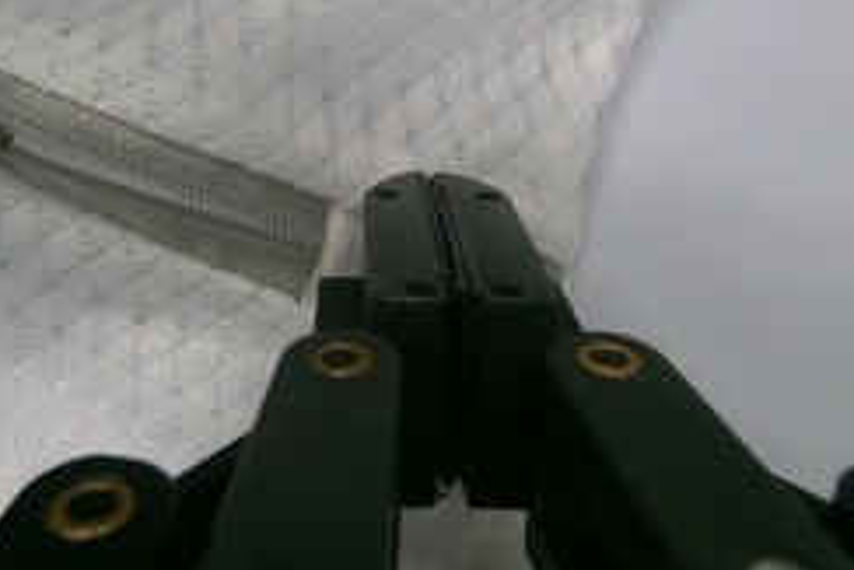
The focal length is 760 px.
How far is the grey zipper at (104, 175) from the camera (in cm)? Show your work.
True size ≈ 1.3 cm
Edges: (92, 207), (125, 126)
Size in the image = √((125 − 92)² + (207 − 126)²) = 87 px
Distance from the camera = focal length × true size / size in the image = 760 × 1.3 / 87 = 11.4 cm
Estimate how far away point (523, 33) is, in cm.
13.0
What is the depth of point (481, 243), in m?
0.08
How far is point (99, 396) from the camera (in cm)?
9.9
